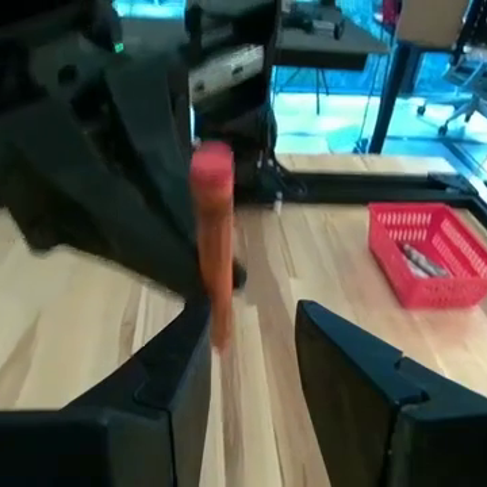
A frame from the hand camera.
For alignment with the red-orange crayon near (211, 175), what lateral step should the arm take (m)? left 0.012 m
